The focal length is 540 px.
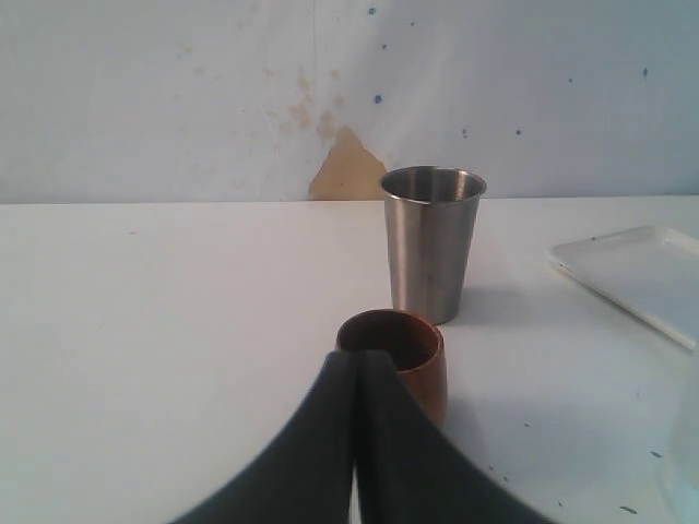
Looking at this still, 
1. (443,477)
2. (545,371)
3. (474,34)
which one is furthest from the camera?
(474,34)

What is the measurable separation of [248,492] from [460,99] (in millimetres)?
686

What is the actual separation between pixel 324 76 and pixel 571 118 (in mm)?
328

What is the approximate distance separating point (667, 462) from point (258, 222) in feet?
1.624

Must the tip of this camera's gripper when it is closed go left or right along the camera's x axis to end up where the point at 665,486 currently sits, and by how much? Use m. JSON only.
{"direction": "right", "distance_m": 0.188}

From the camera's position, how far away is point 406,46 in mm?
663

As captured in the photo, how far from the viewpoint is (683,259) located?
0.589 meters

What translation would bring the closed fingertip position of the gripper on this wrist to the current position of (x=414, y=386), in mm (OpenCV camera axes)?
(36, 52, 185)

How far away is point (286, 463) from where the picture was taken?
73mm

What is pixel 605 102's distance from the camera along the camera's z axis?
70.1 cm

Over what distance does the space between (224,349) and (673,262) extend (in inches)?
18.78

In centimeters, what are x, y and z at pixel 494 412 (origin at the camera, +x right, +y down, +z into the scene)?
(10.4, 12.4, 38.4)

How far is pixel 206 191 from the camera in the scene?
0.755 metres

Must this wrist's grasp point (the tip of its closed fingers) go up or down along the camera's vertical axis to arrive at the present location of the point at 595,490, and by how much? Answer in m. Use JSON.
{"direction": "down", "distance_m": 0.120}

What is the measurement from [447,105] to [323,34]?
0.595 ft

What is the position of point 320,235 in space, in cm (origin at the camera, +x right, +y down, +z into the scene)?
(-3.3, -0.3, 64.8)

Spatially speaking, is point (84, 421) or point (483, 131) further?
point (483, 131)

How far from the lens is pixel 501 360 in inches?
17.13

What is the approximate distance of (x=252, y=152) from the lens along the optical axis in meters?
0.728

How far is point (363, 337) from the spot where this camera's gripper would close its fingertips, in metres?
0.244

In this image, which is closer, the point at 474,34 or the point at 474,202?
the point at 474,202

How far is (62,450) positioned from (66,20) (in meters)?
0.511

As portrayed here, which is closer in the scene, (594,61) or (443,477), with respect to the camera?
(443,477)

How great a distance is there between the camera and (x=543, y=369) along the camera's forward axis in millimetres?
425

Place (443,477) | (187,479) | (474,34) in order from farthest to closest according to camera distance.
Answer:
(474,34) > (187,479) > (443,477)

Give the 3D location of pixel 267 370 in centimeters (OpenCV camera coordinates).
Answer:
(-6.4, 10.5, 42.5)

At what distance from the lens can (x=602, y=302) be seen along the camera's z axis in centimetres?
51.0
